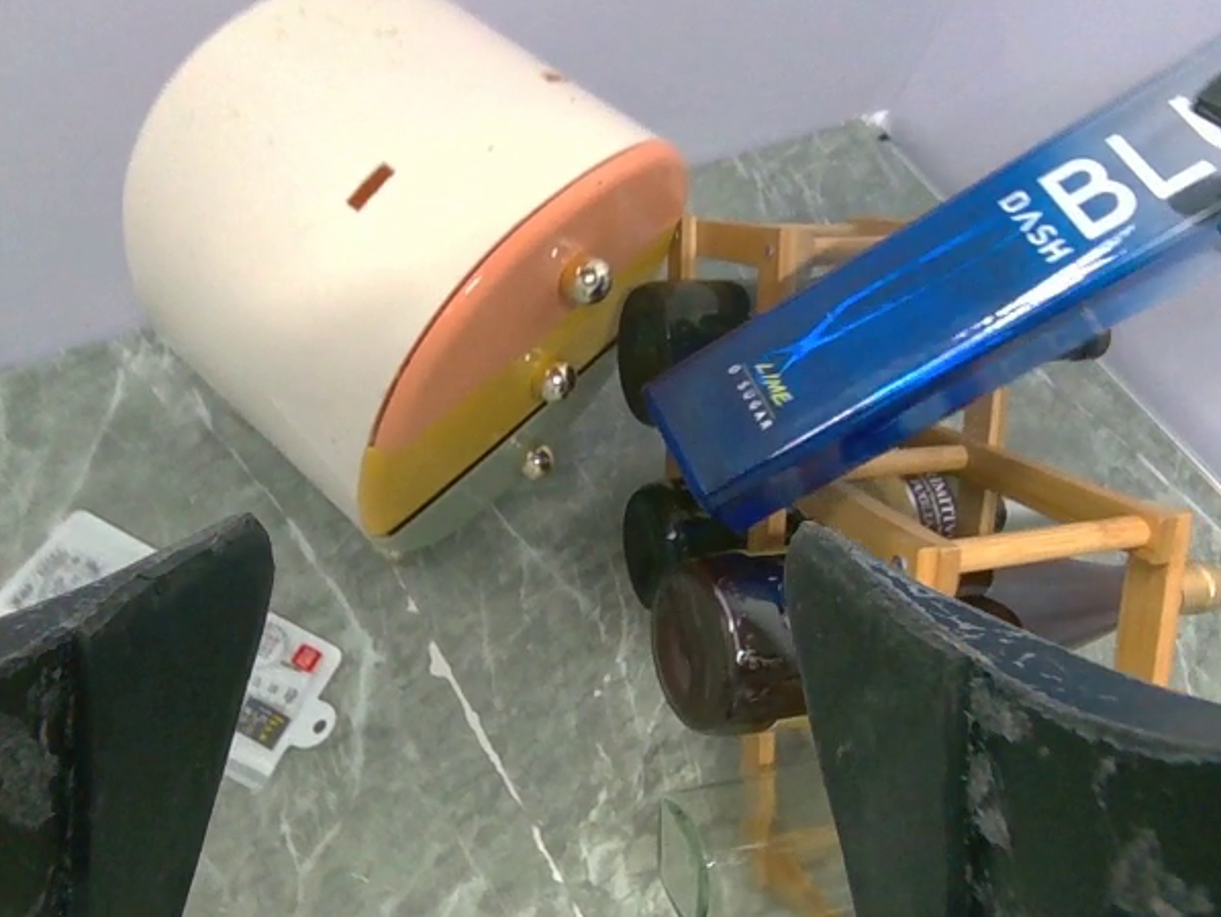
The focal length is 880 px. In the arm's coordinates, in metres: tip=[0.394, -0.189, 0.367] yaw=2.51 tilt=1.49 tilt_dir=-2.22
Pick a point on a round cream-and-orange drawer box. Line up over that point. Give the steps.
Round cream-and-orange drawer box: at (403, 211)
Spot straight below the gripper: (411, 858)
Error right in the picture: about -0.037 m
Error up in the picture: about 0.191 m
Picture right, in the arm's axes = (cos(yaw), sin(yaw)) = (cos(2.51), sin(2.51)) = (-0.807, 0.590)
Picture up, in the arm's axes = (-sin(yaw), cos(yaw)) = (-0.590, -0.807)
Move = error right * picture right + error up * picture up = -0.037 * (-0.807, 0.590) + 0.191 * (-0.590, -0.807) = (-0.083, -0.176) m
Target = tip + move = (0.394, -0.189) + (-0.083, -0.176) = (0.311, -0.365) m
Length of the move = sqrt((-0.083)^2 + (-0.176)^2) = 0.195 m
Lined up to begin with (within 0.02 m)? 0.195 >= 0.02, so no
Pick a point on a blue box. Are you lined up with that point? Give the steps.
Blue box: at (1058, 248)
Spot straight below the gripper: (411, 858)
Error right in the picture: about 0.188 m
Error up in the picture: about 0.155 m
Picture right, in the arm's axes = (cos(yaw), sin(yaw)) = (cos(2.51), sin(2.51)) = (-0.807, 0.590)
Picture up, in the arm's axes = (-sin(yaw), cos(yaw)) = (-0.590, -0.807)
Move = error right * picture right + error up * picture up = 0.188 * (-0.807, 0.590) + 0.155 * (-0.590, -0.807) = (-0.243, -0.014) m
Target = tip + move = (0.394, -0.189) + (-0.243, -0.014) = (0.151, -0.203) m
Length of the move = sqrt((-0.243)^2 + (-0.014)^2) = 0.243 m
Lined up (within 0.02 m)? 0.243 >= 0.02, so no
